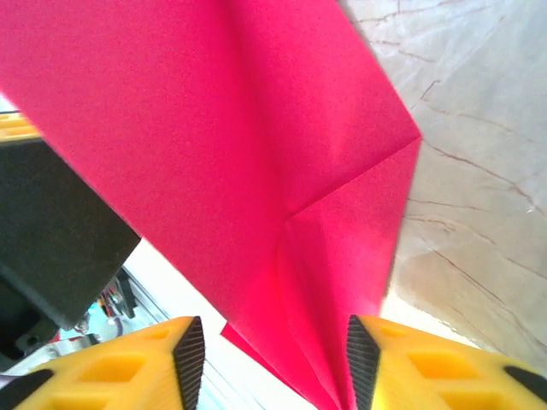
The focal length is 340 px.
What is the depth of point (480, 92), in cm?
6.3
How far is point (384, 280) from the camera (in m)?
0.097
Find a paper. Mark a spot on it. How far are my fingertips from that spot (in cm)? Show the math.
Where the fingertips would meet: pixel (274, 332), depth ~ 9.3 cm
Paper: pixel (242, 128), depth ~ 9.5 cm
Forward = object depth - fingertip depth = 9.5 - 9.3 = 0.2 cm
Right of the fingertips ~ -0.9 cm
Down from the fingertips ~ -5.7 cm
Distance = sqrt(forward**2 + right**2 + down**2) = sqrt(0.2**2 + (-0.9)**2 + (-5.7)**2) = 5.8 cm
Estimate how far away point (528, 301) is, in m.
0.072
